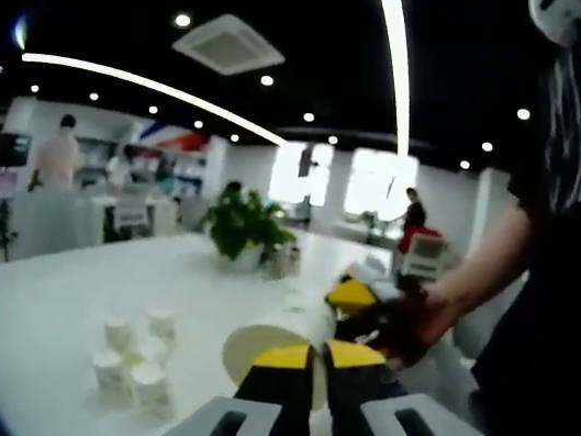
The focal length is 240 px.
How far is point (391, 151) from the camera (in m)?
5.21
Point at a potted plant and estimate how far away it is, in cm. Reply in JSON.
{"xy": [243, 227], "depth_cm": 79.9}
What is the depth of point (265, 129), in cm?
504.9
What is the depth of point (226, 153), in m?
6.31
